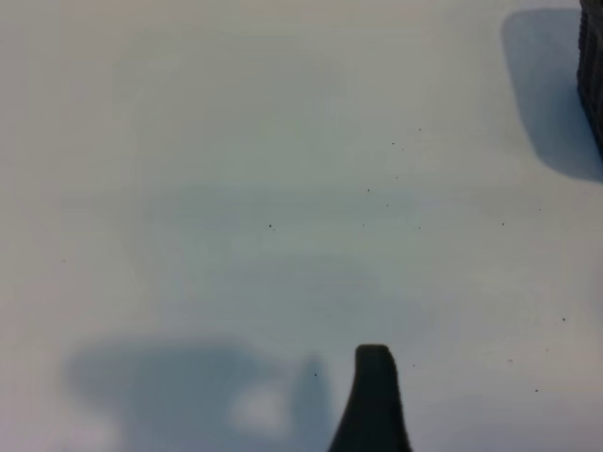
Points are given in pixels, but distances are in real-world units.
How far from the spot at 152,228 is the spot at 178,400?
4.9 in
distance from the spot at 574,215 to the spot at 556,170?
1.6 in
Which one is farther, camera-wise: the spot at 344,386 or the spot at 260,125?
the spot at 260,125
How far into the scene is the spot at 178,400, counting from the camera?
11.6 in
How far does the spot at 260,125 sit from the spot at 75,115?
6.1 in
How far off is the spot at 152,228 from whoever took this picture?
14.0 in
What's the z-distance of the spot at 574,215 from the camera?
14.4 in
